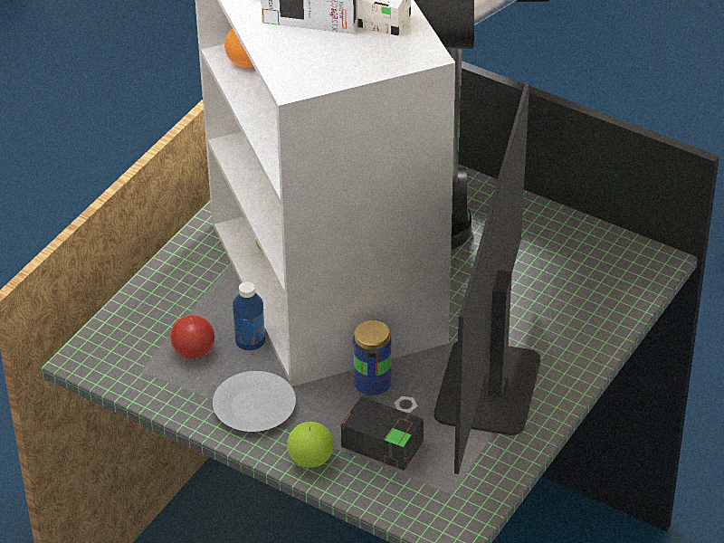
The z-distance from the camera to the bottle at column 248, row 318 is 4.15m.
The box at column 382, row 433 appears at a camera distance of 3.97m.
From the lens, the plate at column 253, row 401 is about 4.11m away.
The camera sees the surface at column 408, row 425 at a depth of 3.98m.
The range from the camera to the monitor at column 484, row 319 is 3.88m.
